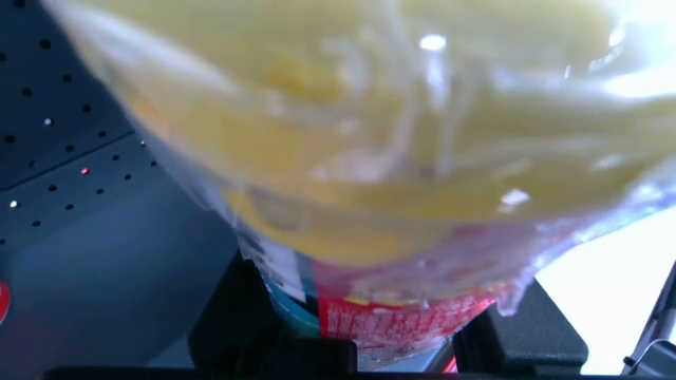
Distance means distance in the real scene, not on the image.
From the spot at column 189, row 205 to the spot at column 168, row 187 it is 3 centimeters.
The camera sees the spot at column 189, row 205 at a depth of 32 centimeters.
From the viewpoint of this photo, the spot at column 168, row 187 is 33 centimeters away.
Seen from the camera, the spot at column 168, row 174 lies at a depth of 33 centimeters.
